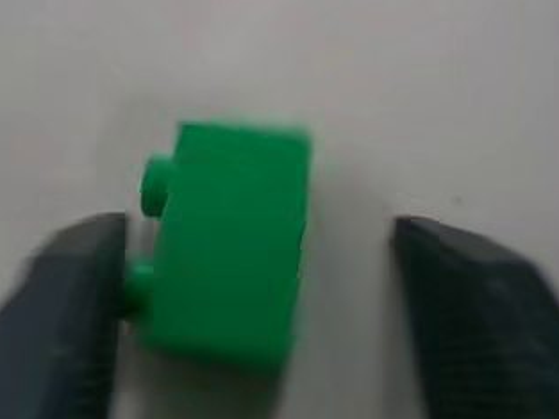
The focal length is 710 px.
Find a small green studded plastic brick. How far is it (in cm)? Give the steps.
Position in the image: (227, 236)
Edge pixels: (203, 356), (232, 124)
Size in the image = √((232 - 203)² + (356 - 124)²) = 234 px
Real size ≈ 3.4 cm
Depth = focal length × real size / size in the image = 710 × 3.4 / 234 = 10.3 cm
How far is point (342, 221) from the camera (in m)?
0.102
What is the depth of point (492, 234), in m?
0.100
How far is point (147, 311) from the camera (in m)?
0.094
